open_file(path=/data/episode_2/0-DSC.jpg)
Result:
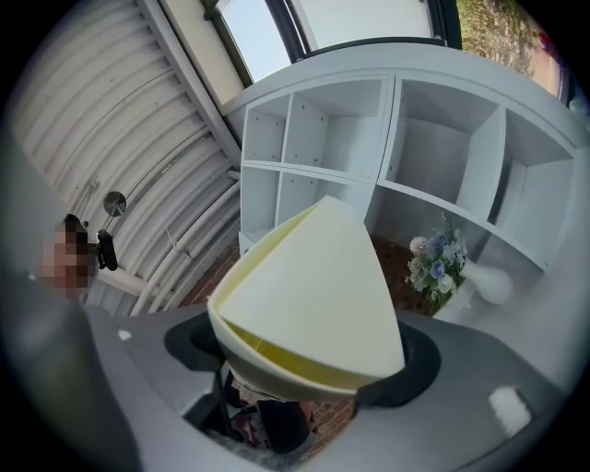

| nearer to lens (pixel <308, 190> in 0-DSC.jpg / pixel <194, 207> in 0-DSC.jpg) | pixel <308, 190> in 0-DSC.jpg |
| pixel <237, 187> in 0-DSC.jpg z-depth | 125.0 centimetres |
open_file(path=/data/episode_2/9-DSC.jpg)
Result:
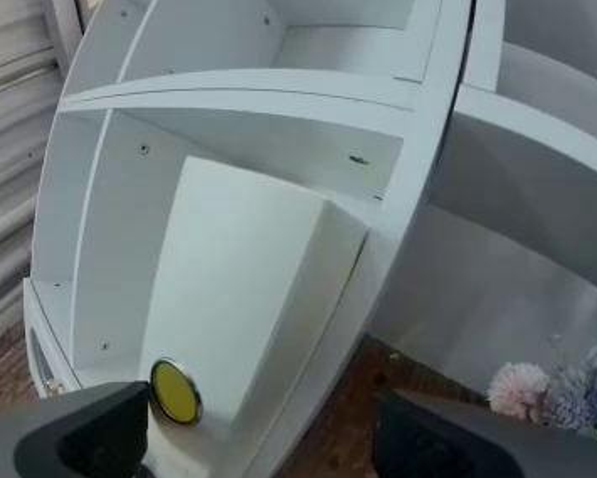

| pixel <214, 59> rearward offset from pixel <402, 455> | 26.0 centimetres |
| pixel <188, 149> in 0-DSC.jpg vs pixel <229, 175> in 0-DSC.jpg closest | pixel <188, 149> in 0-DSC.jpg |
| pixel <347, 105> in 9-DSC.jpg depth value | 12.3 centimetres |
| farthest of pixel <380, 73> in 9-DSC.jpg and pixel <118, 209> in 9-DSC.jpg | pixel <380, 73> in 9-DSC.jpg |
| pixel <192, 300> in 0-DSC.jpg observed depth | 119.2 centimetres |
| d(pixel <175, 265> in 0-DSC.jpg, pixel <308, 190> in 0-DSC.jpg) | 144.5 centimetres |
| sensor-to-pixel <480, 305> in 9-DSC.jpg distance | 56.4 centimetres |
